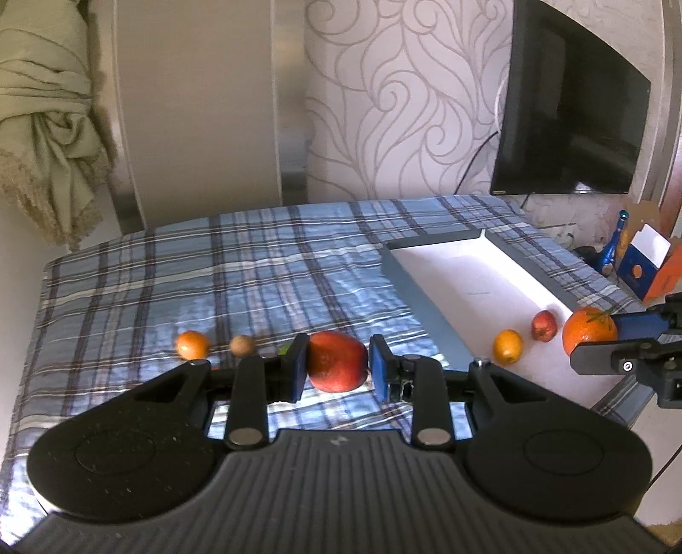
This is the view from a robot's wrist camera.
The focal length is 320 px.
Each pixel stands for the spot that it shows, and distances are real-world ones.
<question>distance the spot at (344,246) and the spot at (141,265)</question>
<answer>Around 30.9 centimeters.</answer>
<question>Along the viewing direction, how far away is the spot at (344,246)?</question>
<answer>Around 47.4 centimeters.</answer>
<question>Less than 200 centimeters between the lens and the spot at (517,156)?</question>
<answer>Yep.</answer>
